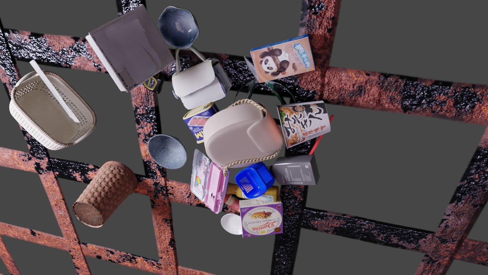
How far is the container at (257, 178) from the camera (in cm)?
108.8
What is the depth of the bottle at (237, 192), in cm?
116.9
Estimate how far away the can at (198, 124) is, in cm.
106.0
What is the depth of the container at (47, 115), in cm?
112.4
